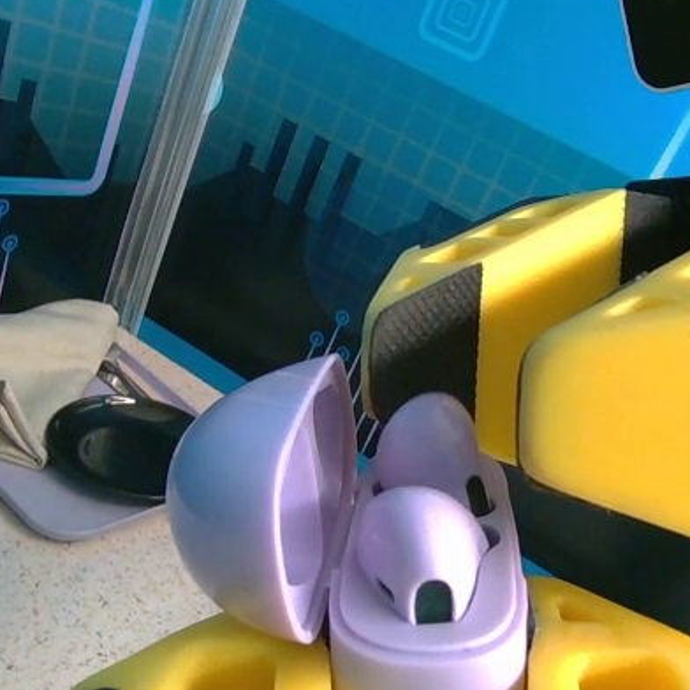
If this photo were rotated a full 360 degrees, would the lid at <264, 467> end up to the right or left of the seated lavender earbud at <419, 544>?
left
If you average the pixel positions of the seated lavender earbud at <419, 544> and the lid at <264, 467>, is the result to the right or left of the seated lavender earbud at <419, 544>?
left
